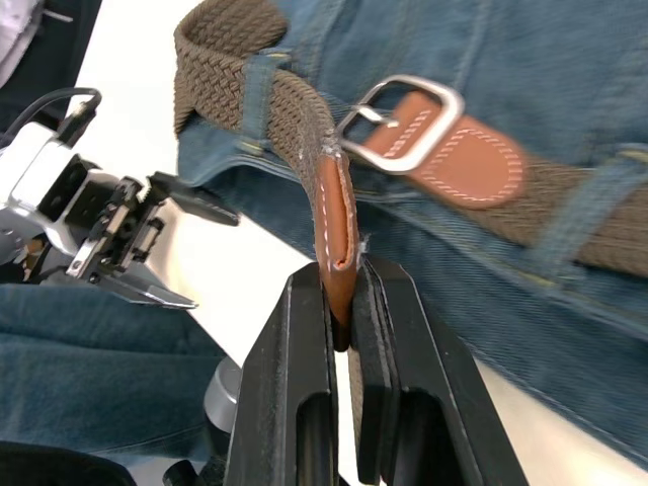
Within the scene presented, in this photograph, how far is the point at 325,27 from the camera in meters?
0.218

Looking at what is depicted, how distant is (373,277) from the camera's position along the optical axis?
79 millimetres

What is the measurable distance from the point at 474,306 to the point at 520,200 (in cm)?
3.7

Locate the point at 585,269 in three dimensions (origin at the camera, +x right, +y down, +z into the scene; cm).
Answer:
(7.5, 0.9, 11.2)

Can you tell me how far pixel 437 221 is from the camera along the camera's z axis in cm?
13.9

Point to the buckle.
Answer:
[400,110]

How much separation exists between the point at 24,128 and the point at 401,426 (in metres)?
0.275

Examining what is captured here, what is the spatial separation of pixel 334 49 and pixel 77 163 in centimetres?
16.6

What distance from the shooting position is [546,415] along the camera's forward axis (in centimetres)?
12.0

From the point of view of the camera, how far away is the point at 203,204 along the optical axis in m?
0.253

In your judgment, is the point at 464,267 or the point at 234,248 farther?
the point at 234,248

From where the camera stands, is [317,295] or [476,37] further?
[476,37]

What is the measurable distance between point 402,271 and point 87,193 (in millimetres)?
237

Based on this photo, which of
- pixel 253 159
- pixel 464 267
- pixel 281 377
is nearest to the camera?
pixel 281 377

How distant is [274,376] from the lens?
2.45 inches

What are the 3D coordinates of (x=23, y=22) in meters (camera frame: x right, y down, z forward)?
(-0.592, -0.427, 0.779)

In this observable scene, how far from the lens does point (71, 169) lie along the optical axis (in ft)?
0.770

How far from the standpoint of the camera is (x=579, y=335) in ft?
0.364
